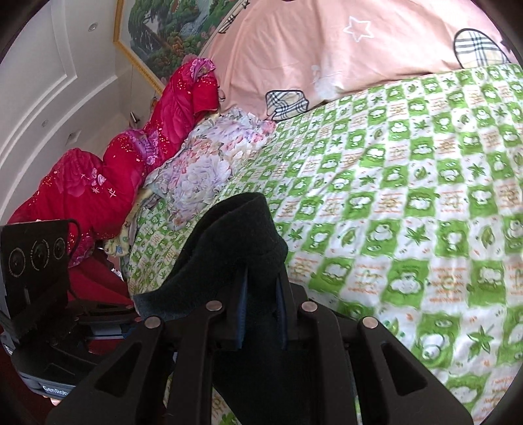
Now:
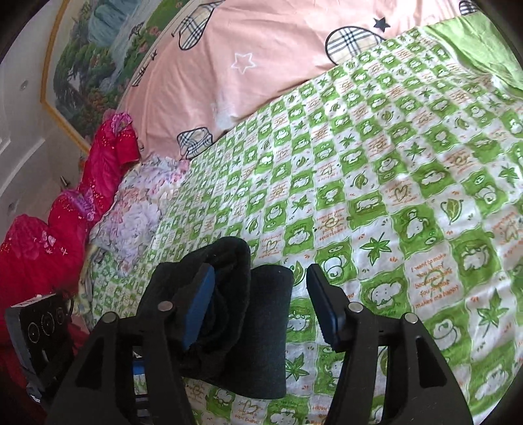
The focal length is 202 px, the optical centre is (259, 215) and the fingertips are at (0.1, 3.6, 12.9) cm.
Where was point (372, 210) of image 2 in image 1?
[493, 289]
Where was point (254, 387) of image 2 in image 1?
out of view
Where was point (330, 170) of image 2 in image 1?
[456, 203]
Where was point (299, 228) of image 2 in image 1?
[410, 271]
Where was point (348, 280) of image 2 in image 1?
[438, 368]
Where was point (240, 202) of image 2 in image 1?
[336, 196]
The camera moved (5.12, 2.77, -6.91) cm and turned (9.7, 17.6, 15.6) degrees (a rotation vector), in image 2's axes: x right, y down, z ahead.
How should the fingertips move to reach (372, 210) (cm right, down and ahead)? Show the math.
Match in image 1: (493, 289)
Lens distortion: noticeable, but triangulation still works here
With the camera's turn undone = (493, 289) rotated by (-9.7, -17.6, -15.6) degrees = (402, 259)
Shift in y = 259 − 210 = 49 px
Pixels from centre = 259 − 215 = 44 px
Depth = (focal length × move down − pixels from centre × move ahead) ÷ shift = (202 × 2.77 − 44 × (-6.91)) ÷ 49 = (559.54 − (-304.04)) ÷ 49 = 863.58 ÷ 49 = 17.6 cm
Right of the camera ≈ 11.1 cm
Down from the camera ≈ -0.5 cm
From the fingertips = (right, down, depth) − fingertips = (11.1, -0.5, 17.6) − (0.1, 3.6, 12.9) = (11.0, -4.1, 4.7) cm
Between the fingers? no
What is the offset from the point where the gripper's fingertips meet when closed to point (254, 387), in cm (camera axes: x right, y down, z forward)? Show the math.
Match in image 1: out of view, so can't triangulate
Depth by eye ≈ 11.0 cm
Right of the camera ≈ -0.3 cm
Down from the camera ≈ 12.9 cm
From the fingertips = (right, down, depth) − fingertips = (-0.3, 12.9, 11.0) − (0.1, 3.6, 12.9) = (-0.4, 9.3, -1.9) cm
Between the fingers? no
